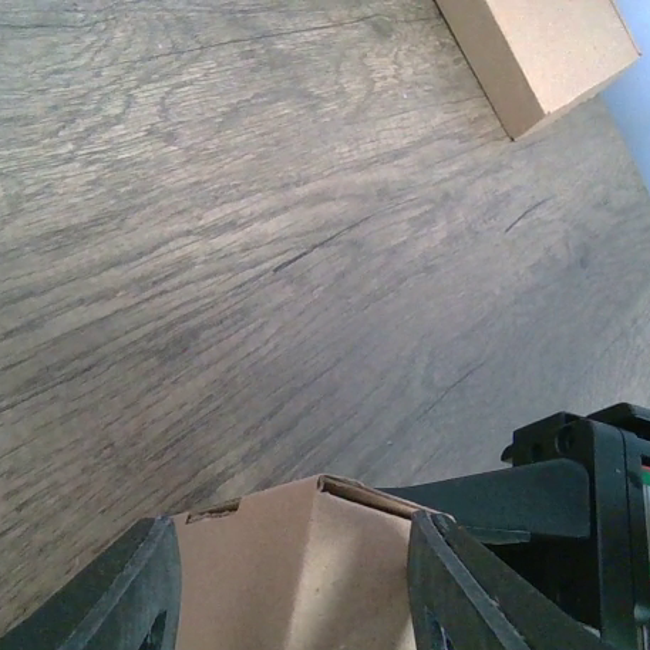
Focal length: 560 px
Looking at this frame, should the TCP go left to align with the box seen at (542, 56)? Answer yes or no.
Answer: no
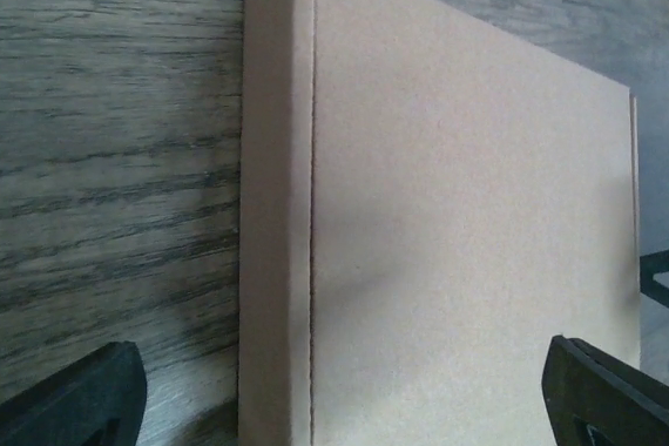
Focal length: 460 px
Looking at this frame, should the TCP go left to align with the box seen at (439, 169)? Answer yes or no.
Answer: no
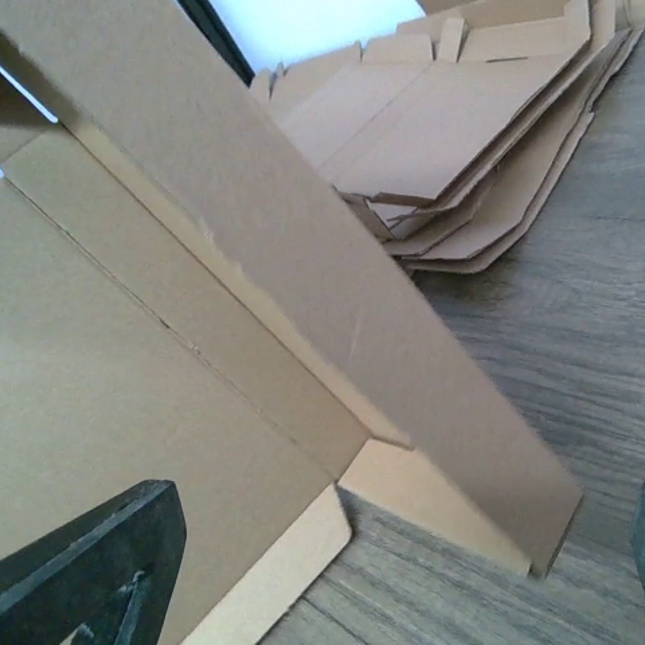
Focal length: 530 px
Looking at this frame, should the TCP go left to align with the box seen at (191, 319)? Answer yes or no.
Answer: yes
